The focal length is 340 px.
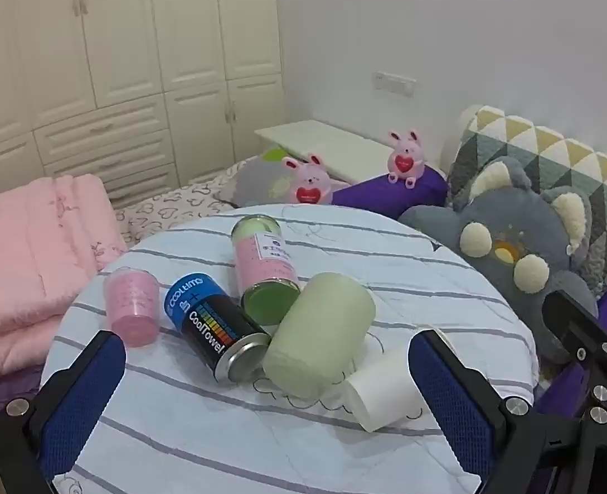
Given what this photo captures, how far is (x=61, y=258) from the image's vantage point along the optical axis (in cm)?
75.4

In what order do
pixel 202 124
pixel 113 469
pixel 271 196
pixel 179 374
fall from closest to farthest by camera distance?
pixel 113 469, pixel 179 374, pixel 271 196, pixel 202 124

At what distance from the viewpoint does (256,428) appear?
0.266 meters

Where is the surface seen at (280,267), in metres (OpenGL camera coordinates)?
(-0.024, -0.021, -0.357)

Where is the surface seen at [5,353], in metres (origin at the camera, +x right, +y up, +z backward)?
(-0.711, -0.273, -0.572)

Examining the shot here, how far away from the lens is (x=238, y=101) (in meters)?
1.962

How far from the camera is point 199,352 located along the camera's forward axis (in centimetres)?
29.2

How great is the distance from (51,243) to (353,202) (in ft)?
2.820

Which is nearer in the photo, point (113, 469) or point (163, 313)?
point (113, 469)

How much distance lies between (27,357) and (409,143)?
1174mm

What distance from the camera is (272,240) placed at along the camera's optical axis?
1.292 ft

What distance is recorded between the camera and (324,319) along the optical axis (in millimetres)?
292

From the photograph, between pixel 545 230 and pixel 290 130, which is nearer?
pixel 545 230

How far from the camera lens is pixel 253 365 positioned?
29.5 cm

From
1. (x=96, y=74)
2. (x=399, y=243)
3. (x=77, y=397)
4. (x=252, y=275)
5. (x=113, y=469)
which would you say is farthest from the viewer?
(x=96, y=74)

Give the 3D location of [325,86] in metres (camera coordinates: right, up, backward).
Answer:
(0.135, 0.868, -1.737)

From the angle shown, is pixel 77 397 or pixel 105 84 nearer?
pixel 77 397

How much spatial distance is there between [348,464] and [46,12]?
6.762ft

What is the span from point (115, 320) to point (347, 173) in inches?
43.40

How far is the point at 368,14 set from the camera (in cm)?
128.0

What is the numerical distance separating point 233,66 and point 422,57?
1.155m

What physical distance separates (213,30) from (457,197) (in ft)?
5.285

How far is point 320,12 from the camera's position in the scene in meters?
1.514
